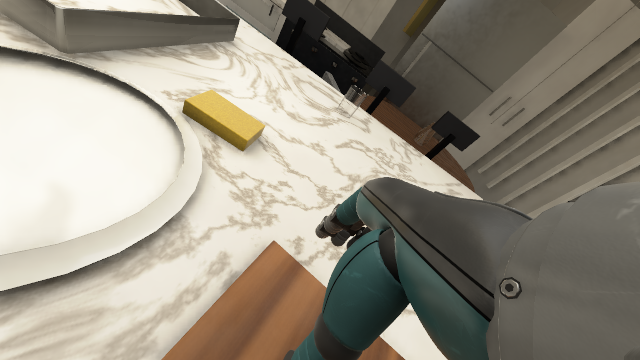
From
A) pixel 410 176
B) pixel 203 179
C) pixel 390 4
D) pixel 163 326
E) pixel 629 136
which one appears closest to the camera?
pixel 163 326

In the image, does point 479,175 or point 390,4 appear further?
point 479,175

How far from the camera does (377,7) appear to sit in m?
2.380

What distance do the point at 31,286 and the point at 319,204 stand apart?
0.364m

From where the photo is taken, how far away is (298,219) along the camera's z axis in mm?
407

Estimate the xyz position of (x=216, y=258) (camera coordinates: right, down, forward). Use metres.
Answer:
(-0.131, 0.099, 0.292)

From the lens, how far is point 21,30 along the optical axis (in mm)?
359

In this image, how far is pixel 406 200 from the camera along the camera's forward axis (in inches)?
3.56

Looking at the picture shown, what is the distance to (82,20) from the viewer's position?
366mm

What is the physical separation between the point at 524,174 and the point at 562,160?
0.265 m

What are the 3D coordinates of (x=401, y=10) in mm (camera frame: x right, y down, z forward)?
(1025, -2132, 2897)

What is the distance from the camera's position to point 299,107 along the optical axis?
705mm

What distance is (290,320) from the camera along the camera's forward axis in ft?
0.894

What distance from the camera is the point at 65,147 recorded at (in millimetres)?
278

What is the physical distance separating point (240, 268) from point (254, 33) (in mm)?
963

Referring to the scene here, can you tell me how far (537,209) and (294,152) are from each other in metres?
2.036

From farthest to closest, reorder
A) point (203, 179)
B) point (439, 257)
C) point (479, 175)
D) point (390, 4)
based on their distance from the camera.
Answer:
point (479, 175)
point (390, 4)
point (203, 179)
point (439, 257)

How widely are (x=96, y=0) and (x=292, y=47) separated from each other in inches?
43.49

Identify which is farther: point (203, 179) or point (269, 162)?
point (269, 162)

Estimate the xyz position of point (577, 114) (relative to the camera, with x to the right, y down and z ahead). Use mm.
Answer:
(2159, -549, 1930)

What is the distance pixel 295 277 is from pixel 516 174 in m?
2.564

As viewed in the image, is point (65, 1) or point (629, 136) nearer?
point (65, 1)

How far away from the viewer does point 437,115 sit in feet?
7.624
